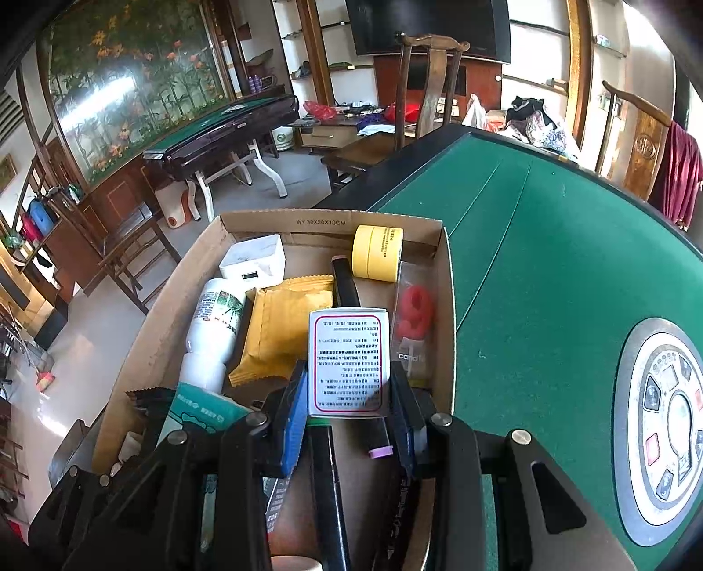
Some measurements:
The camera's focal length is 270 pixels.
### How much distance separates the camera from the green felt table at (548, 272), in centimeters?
19.9 cm

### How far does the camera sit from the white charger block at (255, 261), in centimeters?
18.5 cm

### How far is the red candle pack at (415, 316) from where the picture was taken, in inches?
6.8 in

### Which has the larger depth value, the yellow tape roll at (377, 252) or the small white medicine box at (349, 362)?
the yellow tape roll

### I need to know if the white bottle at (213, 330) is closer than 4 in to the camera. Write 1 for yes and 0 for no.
0

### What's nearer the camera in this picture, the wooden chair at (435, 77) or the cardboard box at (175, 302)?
the cardboard box

